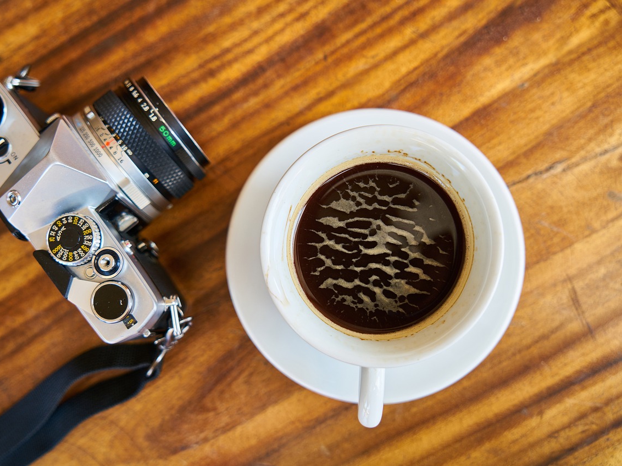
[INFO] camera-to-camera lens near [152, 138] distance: 11.0 in
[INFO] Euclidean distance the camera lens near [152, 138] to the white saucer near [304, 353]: 4.8 in
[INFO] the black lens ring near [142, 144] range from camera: 11.0 in
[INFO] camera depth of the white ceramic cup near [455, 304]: 10.1 in
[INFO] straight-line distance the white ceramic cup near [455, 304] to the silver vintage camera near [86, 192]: 6.5 in
